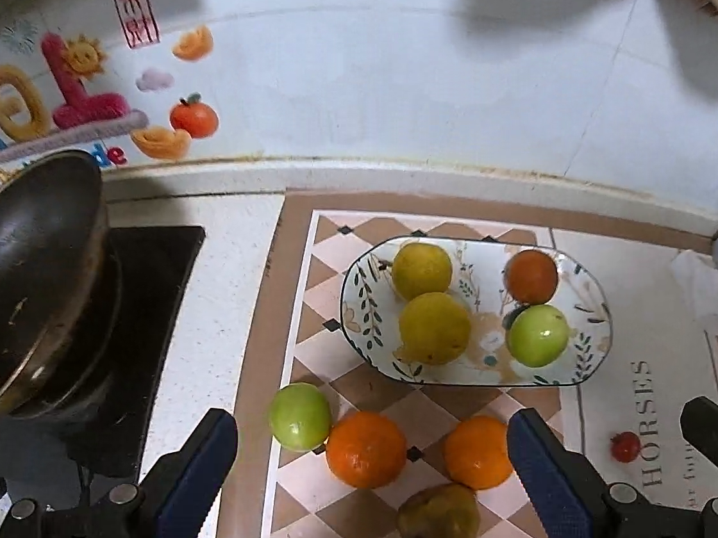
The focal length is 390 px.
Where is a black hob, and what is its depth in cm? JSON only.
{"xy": [63, 456], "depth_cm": 29.7}
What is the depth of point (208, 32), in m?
0.28
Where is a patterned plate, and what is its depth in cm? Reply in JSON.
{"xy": [368, 300], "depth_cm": 37.9}
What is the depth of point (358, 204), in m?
0.46
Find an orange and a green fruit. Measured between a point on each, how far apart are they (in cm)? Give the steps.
Orange: at (365, 451), depth ~ 27.7 cm
Green fruit: at (297, 416), depth ~ 28.7 cm
Gap across the image ~ 5.7 cm
Depth gap = 28.7 - 27.7 = 1.0 cm
Straight-line distance = sqrt(gap across the image**2 + depth gap**2) = sqrt(5.7**2 + 1.0**2) = 5.8 cm
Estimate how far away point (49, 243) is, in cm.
33.7
